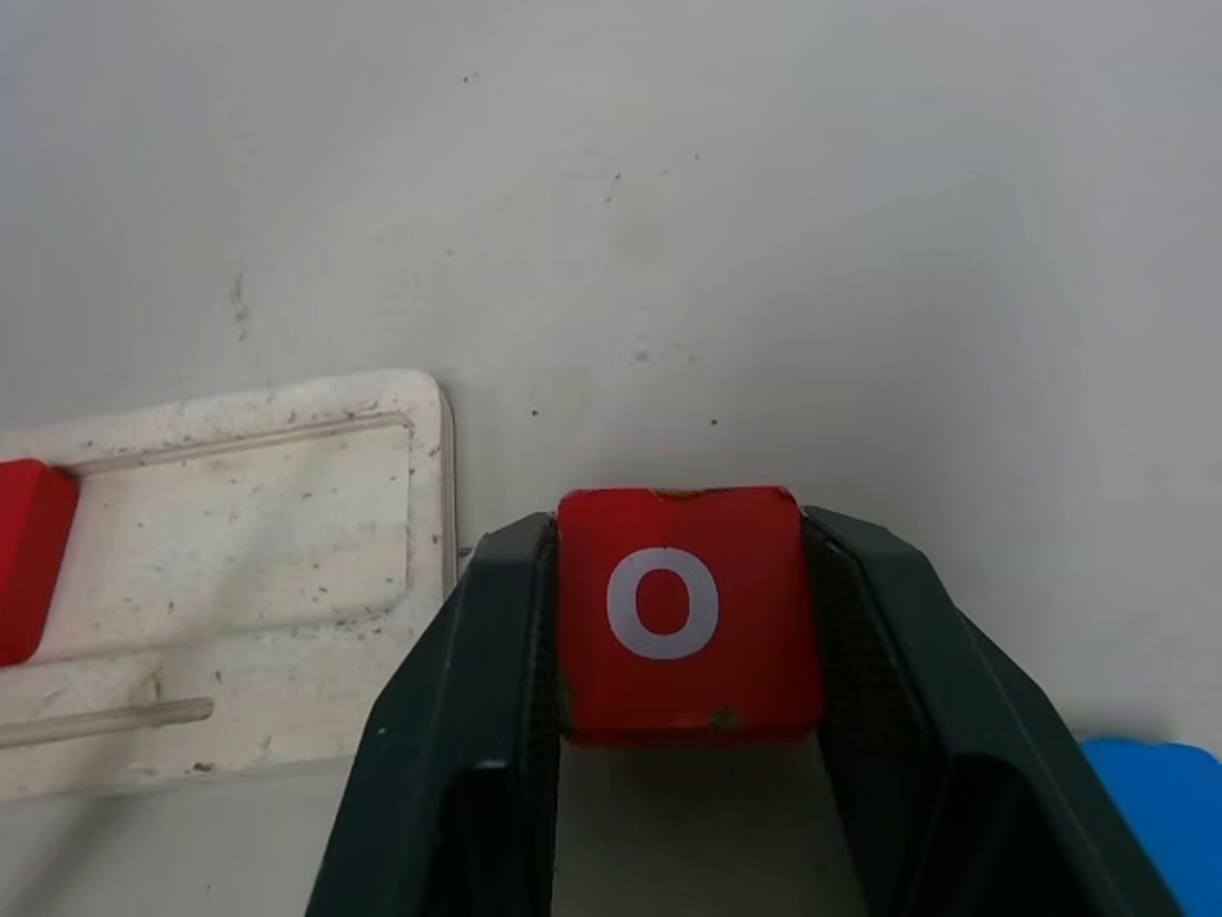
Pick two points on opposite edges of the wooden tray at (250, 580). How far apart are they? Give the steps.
Real span ~ 6.2 cm
Edge pixels: (47, 610), (455, 550)
Span in the image = sqrt((455 - 47)**2 + (610 - 550)**2) = 412 px
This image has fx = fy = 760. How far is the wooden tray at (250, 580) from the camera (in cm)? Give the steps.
Distance from the camera = focal length * real span / span in the image = 760 * 6.2 / 412 = 11.4 cm
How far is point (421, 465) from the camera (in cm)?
11.2
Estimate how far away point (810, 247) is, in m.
0.127
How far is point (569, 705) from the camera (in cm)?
8.4
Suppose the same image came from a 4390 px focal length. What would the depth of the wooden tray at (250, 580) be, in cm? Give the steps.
Distance from the camera = focal length * real span / span in the image = 4390 * 6.2 / 412 = 66.1 cm
